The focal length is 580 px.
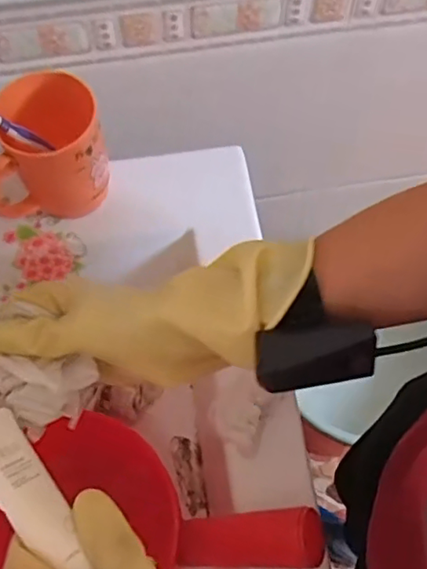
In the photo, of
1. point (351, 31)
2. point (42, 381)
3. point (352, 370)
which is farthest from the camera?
point (351, 31)

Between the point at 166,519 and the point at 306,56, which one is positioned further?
the point at 306,56

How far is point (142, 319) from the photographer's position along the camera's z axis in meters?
0.355

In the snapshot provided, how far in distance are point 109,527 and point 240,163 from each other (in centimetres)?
36.6

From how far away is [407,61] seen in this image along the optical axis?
27.19 inches

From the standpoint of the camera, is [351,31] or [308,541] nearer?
[308,541]

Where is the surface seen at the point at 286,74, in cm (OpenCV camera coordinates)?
(8.5, -24.6, 67.4)

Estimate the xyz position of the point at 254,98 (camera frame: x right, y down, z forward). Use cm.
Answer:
(4.9, -22.7, 70.2)

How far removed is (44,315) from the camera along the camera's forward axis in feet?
1.298

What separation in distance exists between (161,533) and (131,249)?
249 millimetres

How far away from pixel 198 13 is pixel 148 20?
0.050m

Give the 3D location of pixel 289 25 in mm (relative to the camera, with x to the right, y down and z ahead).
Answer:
(80, -277, 614)

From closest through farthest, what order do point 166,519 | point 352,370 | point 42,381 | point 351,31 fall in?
point 352,370, point 42,381, point 166,519, point 351,31

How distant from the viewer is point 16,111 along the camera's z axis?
18.88 inches

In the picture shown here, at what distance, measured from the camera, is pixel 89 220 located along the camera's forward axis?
54.4cm

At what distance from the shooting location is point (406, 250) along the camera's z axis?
0.343 meters

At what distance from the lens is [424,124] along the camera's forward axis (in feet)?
2.512

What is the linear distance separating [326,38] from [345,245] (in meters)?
0.383

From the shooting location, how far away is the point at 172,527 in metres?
0.431

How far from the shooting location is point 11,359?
382 millimetres

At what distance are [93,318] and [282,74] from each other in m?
0.439
